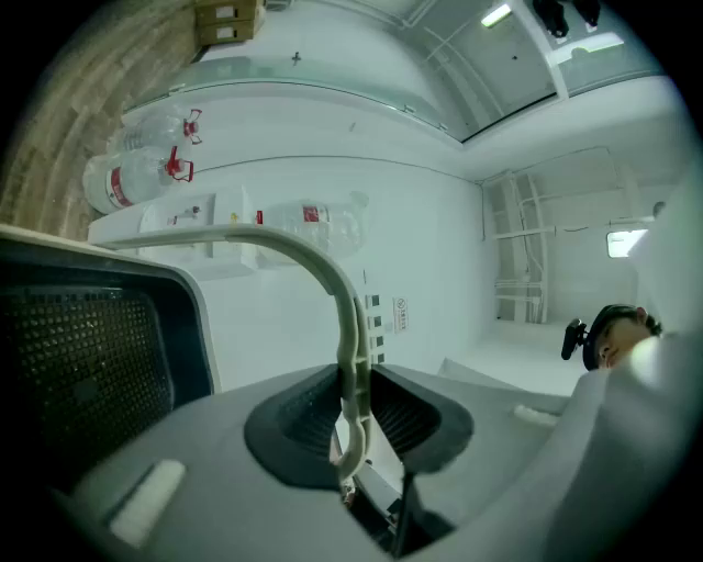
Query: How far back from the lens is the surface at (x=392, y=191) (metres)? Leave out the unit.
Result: 1.08
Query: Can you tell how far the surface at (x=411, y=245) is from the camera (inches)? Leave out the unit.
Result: 45
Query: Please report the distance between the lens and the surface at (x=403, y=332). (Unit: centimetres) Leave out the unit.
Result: 111
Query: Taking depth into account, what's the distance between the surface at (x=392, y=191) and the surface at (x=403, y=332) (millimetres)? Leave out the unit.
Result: 1002
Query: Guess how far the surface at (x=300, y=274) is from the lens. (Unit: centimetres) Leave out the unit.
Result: 85
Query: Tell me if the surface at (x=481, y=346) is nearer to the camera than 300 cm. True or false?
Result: true
